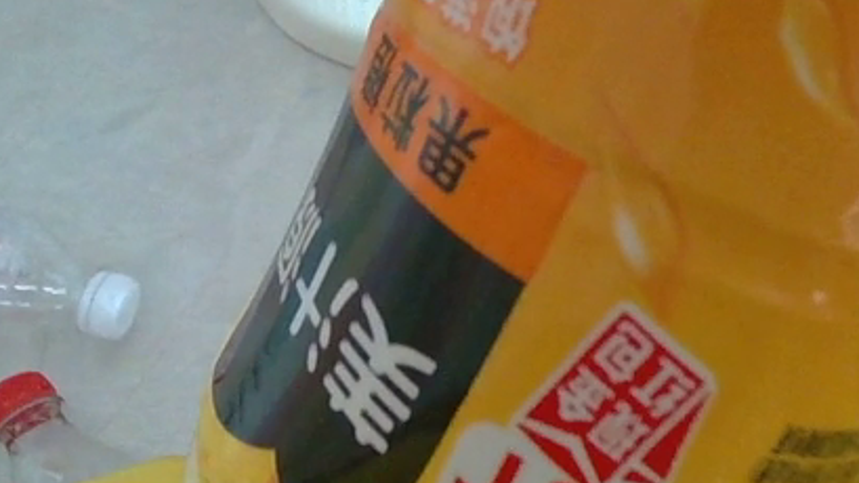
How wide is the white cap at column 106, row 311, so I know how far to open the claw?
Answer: Something like 2.6 cm.
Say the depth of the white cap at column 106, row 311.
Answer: The white cap at column 106, row 311 sits about 39.5 cm away.
